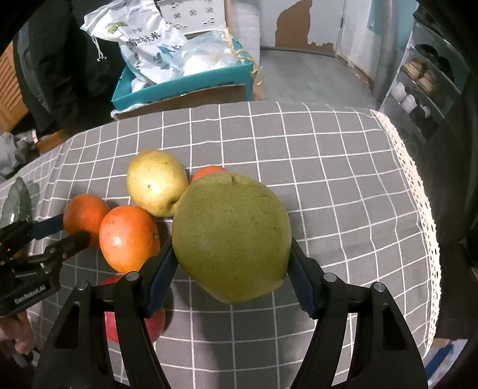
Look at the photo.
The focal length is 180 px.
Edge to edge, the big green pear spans 65 mm.
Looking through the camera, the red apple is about 113 mm away.
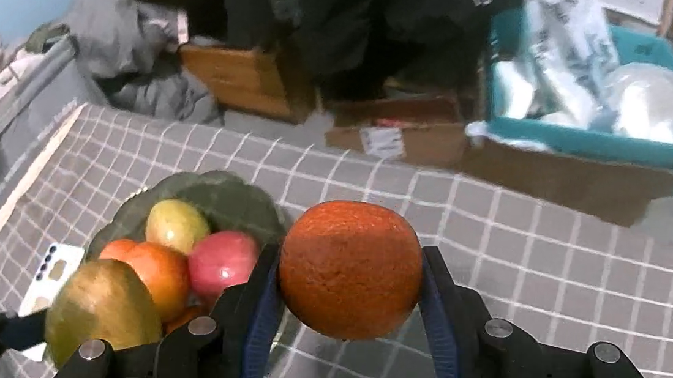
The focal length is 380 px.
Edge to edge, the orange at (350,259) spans 40 mm.
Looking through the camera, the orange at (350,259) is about 96 mm away.
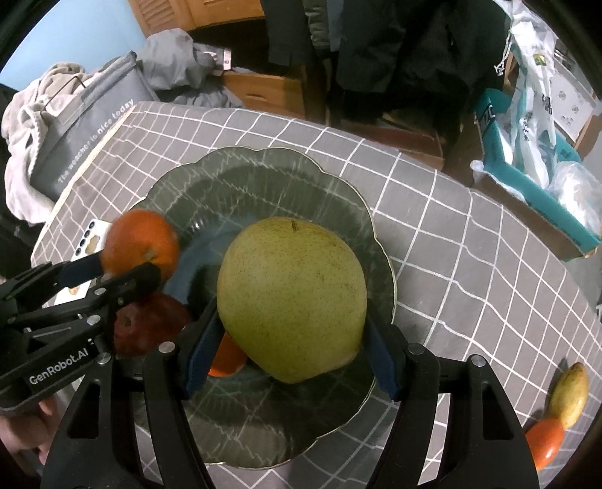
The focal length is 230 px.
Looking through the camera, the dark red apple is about 130 mm away.
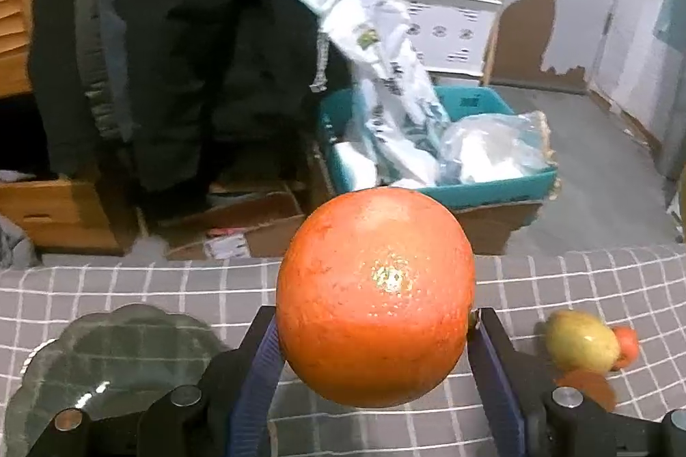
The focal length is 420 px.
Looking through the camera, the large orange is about 92 mm away.
